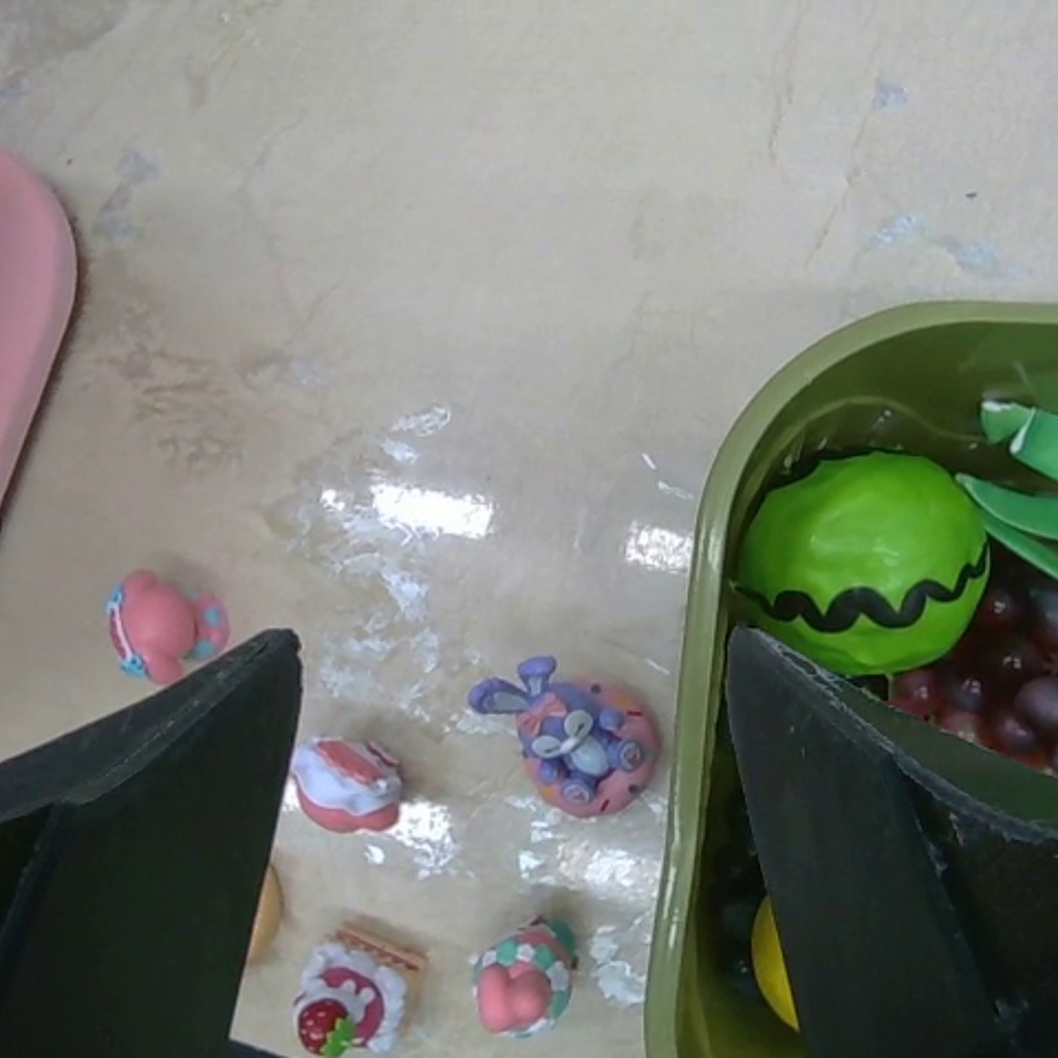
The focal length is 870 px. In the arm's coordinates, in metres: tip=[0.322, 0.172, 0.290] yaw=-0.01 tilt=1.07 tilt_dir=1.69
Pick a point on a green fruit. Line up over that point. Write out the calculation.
Green fruit: at (865, 556)
Spot straight below the gripper: (645, 680)
Offset right in the picture ~ 0.082 m
Offset up in the picture ~ 0.035 m
Picture right, in the arm's axes = (cos(yaw), sin(yaw)) = (cos(-0.01), sin(-0.01)) = (1.000, -0.010)
Picture up, in the arm's axes = (-sin(yaw), cos(yaw)) = (0.010, 1.000)
Move = offset right * picture right + offset up * picture up = 0.082 * (1.000, -0.010) + 0.035 * (0.010, 1.000) = (0.082, 0.034) m
Target = tip + move = (0.322, 0.172) + (0.082, 0.034) = (0.404, 0.206) m
Distance to move = sqrt(0.082**2 + 0.034**2) = 0.089 m
Lined up before moving (within 0.02 m)? 0.089 >= 0.02, so no
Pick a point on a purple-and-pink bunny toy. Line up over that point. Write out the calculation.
Purple-and-pink bunny toy: at (591, 748)
Spot straight below the gripper: (645, 680)
Offset right in the picture ~ -0.022 m
Offset up in the picture ~ -0.031 m
Picture right, in the arm's axes = (cos(yaw), sin(yaw)) = (cos(-0.01), sin(-0.01)) = (1.000, -0.010)
Picture up, in the arm's axes = (-sin(yaw), cos(yaw)) = (0.010, 1.000)
Move = offset right * picture right + offset up * picture up = -0.022 * (1.000, -0.010) + (-0.031) * (0.010, 1.000) = (-0.022, -0.031) m
Target = tip + move = (0.322, 0.172) + (-0.022, -0.031) = (0.300, 0.141) m
Distance to move = sqrt((-0.022)**2 + (-0.031)**2) = 0.038 m
Lined up before moving (within 0.02 m)? 0.038 >= 0.02, so no
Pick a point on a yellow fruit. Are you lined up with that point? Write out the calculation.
Yellow fruit: at (761, 948)
Spot straight below the gripper: (645, 680)
Offset right in the picture ~ 0.046 m
Offset up in the picture ~ -0.095 m
Picture right, in the arm's axes = (cos(yaw), sin(yaw)) = (cos(-0.01), sin(-0.01)) = (1.000, -0.010)
Picture up, in the arm's axes = (-sin(yaw), cos(yaw)) = (0.010, 1.000)
Move = offset right * picture right + offset up * picture up = 0.046 * (1.000, -0.010) + (-0.095) * (0.010, 1.000) = (0.045, -0.095) m
Target = tip + move = (0.322, 0.172) + (0.045, -0.095) = (0.367, 0.077) m
Distance to move = sqrt(0.045**2 + (-0.095)**2) = 0.105 m
Lined up (within 0.02 m)? 0.105 >= 0.02, so no
